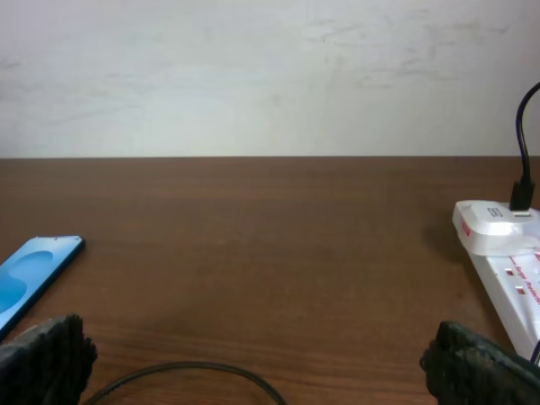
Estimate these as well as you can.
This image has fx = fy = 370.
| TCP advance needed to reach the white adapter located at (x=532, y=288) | 167 mm |
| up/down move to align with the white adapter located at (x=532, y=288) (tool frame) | 115 mm down |
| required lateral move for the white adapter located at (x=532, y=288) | right |
